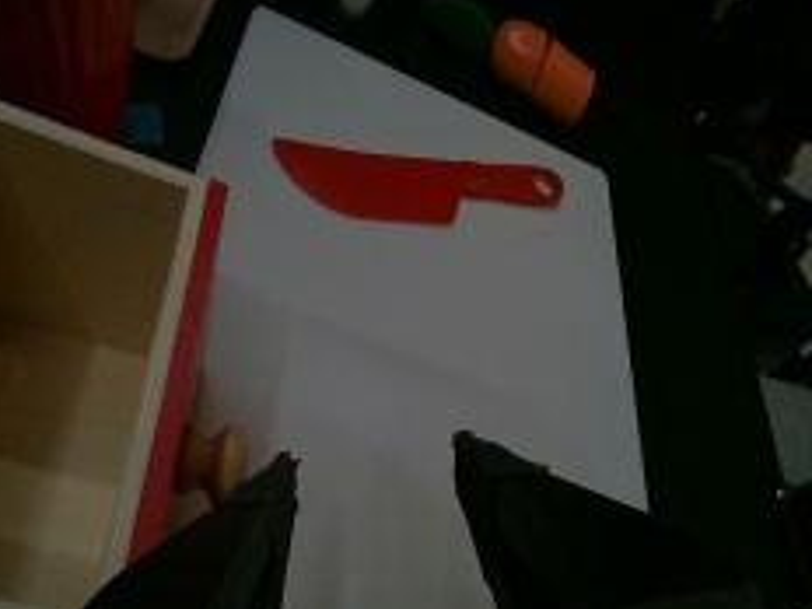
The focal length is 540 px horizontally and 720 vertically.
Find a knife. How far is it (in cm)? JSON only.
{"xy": [351, 183], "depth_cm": 31.9}
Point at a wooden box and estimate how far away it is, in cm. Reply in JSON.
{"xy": [64, 278], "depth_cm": 19.7}
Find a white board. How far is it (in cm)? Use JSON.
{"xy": [351, 348], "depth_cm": 27.8}
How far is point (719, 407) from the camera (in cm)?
34.3
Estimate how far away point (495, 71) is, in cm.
39.9
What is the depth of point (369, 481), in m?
0.25
